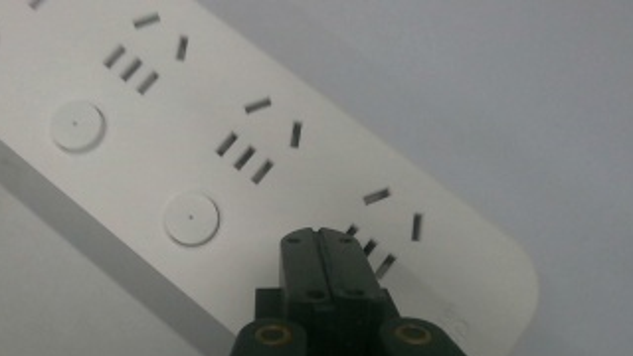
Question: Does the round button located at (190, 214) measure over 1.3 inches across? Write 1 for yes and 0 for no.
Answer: 0

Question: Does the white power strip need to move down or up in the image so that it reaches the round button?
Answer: Down.

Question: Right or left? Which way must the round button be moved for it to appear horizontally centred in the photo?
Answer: Right.

